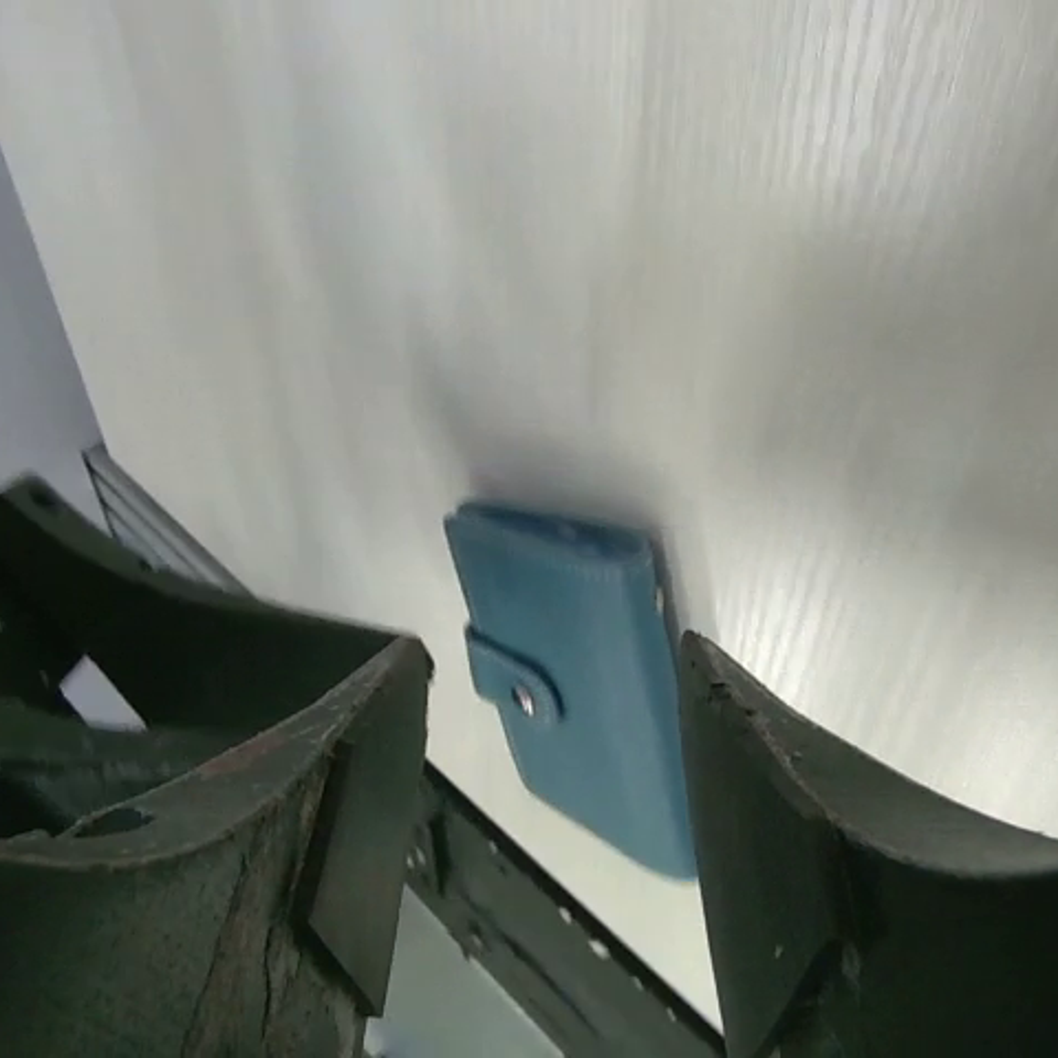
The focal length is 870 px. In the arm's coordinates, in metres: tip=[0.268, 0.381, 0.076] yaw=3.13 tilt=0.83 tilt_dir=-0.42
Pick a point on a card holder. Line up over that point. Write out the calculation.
Card holder: at (580, 673)
Spot straight below the gripper: (754, 525)
Gap right in the picture: about -0.035 m
Gap up in the picture: about -0.055 m
Picture right, in the arm's axes = (cos(yaw), sin(yaw)) = (cos(3.13), sin(3.13)) = (-1.000, 0.012)
Picture up, in the arm's axes = (-sin(yaw), cos(yaw)) = (-0.012, -1.000)
Move = gap right * picture right + gap up * picture up = -0.035 * (-1.000, 0.012) + (-0.055) * (-0.012, -1.000) = (0.036, 0.055) m
Target = tip + move = (0.268, 0.381) + (0.036, 0.055) = (0.304, 0.436) m
Distance to move = sqrt(0.036^2 + 0.055^2) = 0.066 m
Lined up before moving (within 0.02 m)? 0.066 >= 0.02, so no
